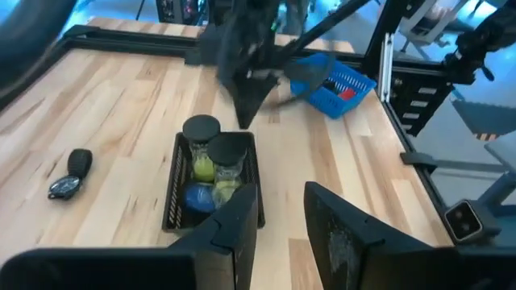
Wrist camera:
[request] How far ahead along the tool axis is the black lid at column 201, row 126 from the TCP, in inches?
[reply] 8.6
[request] Looking at the gripper, is the black wristwatch at column 65, row 188 off to its left or its right?
[reply] left
[request] Does aligning the hand with the black lid at column 201, row 126 involve moving right?
[reply] nope
[request] distance camera the black wristwatch at column 65, row 188
Answer in inches.
[reply] 13.4
